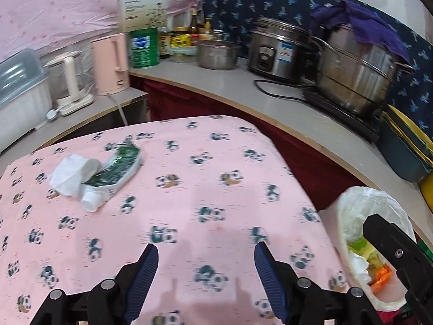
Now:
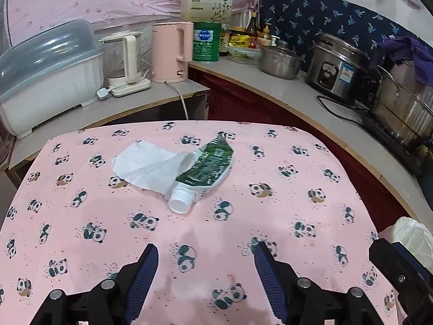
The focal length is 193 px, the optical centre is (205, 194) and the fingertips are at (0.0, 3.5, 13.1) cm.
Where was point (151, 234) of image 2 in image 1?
[72, 232]
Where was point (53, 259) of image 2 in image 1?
[10, 262]
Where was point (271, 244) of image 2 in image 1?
[171, 231]
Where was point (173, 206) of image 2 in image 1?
[84, 206]
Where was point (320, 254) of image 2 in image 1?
[230, 238]
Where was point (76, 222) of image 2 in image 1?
[24, 231]
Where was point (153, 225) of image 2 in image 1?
[74, 224]
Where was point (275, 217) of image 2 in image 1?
[179, 205]
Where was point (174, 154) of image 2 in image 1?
[95, 161]
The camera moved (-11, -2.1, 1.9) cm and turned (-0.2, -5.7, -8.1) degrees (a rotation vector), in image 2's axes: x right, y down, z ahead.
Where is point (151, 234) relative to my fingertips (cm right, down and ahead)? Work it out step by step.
Match in image 1: (72, 232)
Lens distortion: too large to triangulate
Depth ≈ 23.0 cm
Right of the camera ≈ -6.7 cm
Down from the camera ≈ 4.9 cm
Offset = (right, down, depth) - fingertips = (-6.7, 4.9, 23.0) - (0.0, 3.5, 13.1) = (-6.7, 1.4, 9.9) cm
Between the fingers? no
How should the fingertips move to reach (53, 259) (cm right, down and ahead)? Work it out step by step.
Match in image 1: (10, 262)
Lens distortion: too large to triangulate
Depth ≈ 19.0 cm
Right of the camera ≈ -20.6 cm
Down from the camera ≈ 8.8 cm
Offset = (right, down, depth) - fingertips = (-20.6, 8.8, 19.0) - (0.0, 3.5, 13.1) = (-20.6, 5.3, 5.9) cm
Between the fingers? no
